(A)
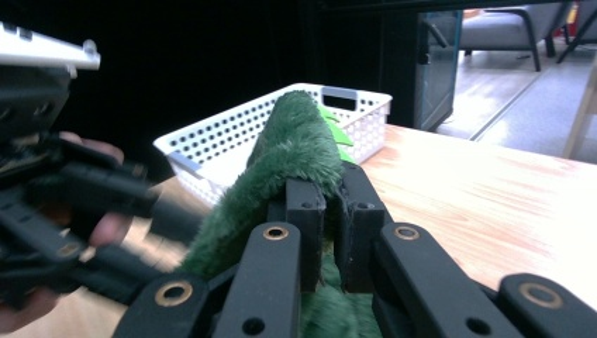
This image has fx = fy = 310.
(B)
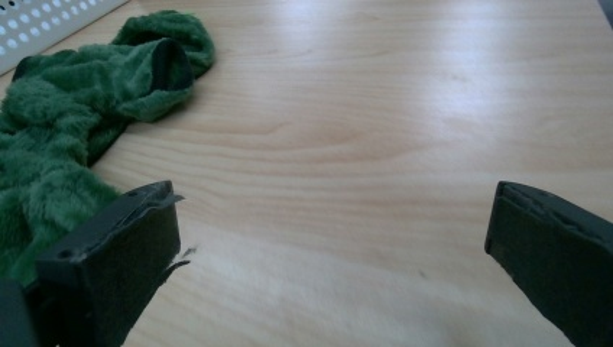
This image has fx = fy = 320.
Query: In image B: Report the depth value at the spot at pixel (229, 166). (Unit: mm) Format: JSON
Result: {"result_mm": 193}
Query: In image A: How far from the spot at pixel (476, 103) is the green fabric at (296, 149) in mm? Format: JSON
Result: {"result_mm": 2512}
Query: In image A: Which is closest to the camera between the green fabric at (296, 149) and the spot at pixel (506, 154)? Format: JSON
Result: {"result": "green fabric at (296, 149)"}
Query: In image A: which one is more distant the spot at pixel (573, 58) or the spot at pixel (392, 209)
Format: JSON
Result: {"result": "spot at pixel (573, 58)"}
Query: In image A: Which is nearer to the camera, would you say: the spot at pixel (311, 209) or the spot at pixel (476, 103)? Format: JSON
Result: {"result": "spot at pixel (311, 209)"}
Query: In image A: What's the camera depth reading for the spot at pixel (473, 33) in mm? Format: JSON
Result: {"result_mm": 2689}
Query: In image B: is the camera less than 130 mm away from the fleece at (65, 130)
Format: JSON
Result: {"result": false}
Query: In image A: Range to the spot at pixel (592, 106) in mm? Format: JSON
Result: {"result_mm": 1143}
